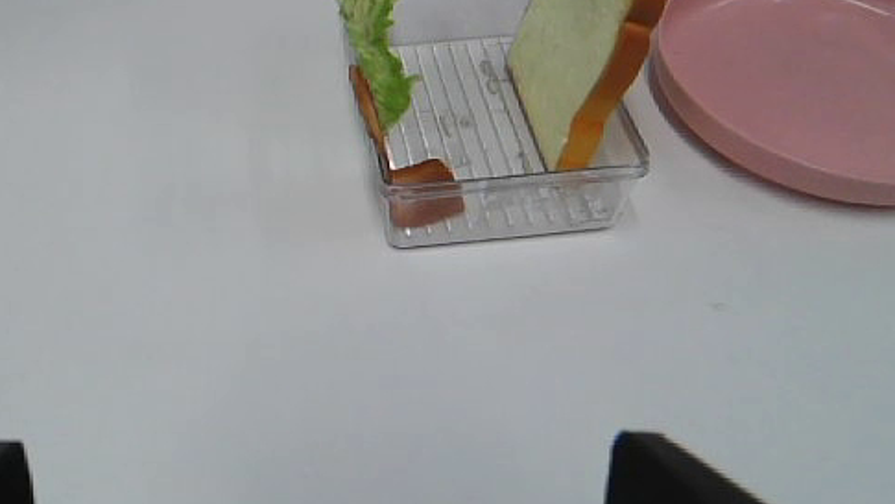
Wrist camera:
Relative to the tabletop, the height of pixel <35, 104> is 0.00 meters.
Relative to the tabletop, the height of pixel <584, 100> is 0.06 meters.
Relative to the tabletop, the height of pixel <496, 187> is 0.04 meters.
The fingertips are 0.24 meters off the tabletop.
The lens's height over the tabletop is 0.36 meters.
